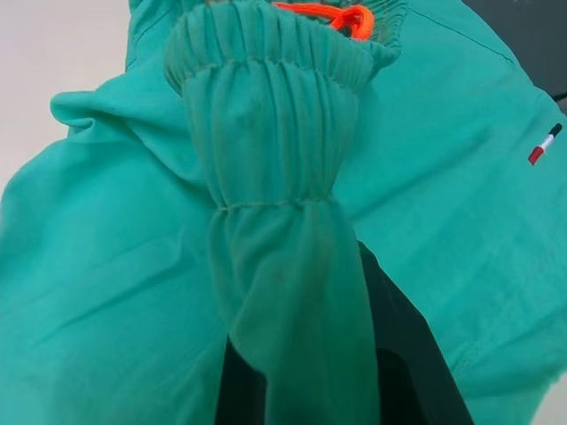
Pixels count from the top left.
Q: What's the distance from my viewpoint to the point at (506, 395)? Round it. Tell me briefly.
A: I'd say 12 centimetres.
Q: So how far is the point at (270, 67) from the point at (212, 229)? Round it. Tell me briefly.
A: It comes to 3 centimetres.
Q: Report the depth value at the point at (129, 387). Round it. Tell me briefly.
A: It's 11 centimetres away.
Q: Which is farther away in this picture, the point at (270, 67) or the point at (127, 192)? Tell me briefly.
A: The point at (127, 192) is the farther one.
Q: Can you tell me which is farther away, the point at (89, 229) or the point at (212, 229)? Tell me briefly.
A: The point at (89, 229) is further.
